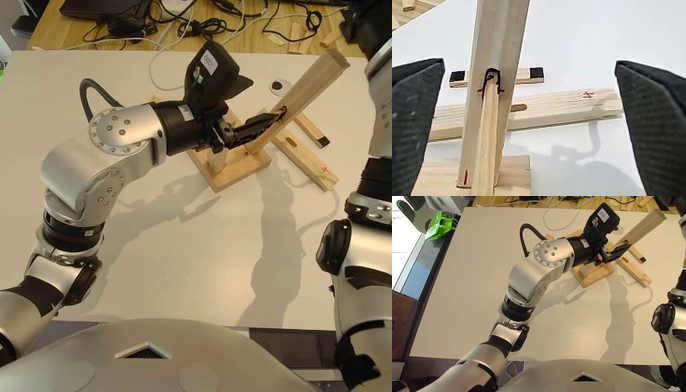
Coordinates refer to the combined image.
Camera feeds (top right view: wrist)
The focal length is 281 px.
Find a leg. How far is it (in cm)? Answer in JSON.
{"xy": [499, 43], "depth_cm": 15.1}
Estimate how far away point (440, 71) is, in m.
0.095
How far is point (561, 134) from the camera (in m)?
0.333
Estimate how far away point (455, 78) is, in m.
0.401
